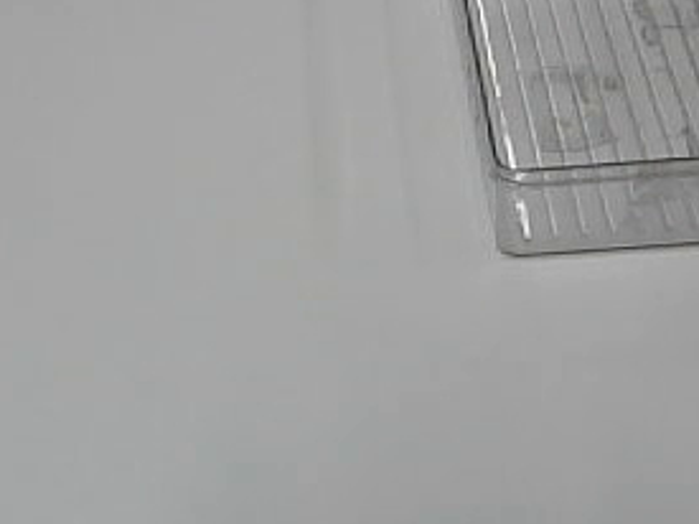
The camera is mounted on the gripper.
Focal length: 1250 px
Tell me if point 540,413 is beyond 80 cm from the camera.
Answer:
No.
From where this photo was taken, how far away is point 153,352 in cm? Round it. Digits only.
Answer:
44
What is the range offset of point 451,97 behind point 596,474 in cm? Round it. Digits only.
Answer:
13
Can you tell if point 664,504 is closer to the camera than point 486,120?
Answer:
Yes.
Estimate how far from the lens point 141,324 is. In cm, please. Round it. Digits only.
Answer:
45
